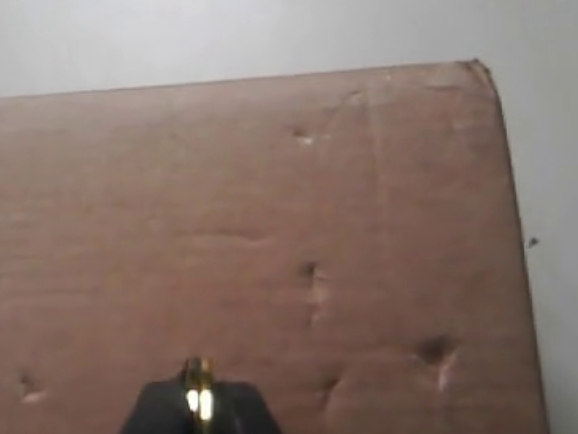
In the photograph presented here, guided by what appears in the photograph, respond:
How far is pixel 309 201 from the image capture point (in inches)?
6.32

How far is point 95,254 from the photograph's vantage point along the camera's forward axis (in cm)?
16.1

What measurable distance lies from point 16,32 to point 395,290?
252 millimetres

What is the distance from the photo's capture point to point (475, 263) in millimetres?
151

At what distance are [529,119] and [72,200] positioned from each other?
178 mm

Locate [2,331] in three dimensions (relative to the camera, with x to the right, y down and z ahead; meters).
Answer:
(-0.059, 0.024, 0.156)

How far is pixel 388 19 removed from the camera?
1.023 ft

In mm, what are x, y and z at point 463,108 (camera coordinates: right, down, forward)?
(35, -22, 166)

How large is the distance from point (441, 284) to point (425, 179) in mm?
22

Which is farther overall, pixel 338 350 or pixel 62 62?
pixel 62 62

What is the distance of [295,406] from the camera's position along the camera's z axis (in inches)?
5.61

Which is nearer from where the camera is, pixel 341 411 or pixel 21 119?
pixel 341 411

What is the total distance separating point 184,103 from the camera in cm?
17.5

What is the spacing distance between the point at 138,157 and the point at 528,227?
14.8 centimetres

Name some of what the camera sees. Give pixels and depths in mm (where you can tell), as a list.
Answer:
- box (171, 220): 162 mm
- single gold coin (198, 377)

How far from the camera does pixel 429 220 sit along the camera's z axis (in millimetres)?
156

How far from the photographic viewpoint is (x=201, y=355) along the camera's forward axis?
0.148m

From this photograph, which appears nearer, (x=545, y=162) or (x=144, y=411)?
(x=144, y=411)
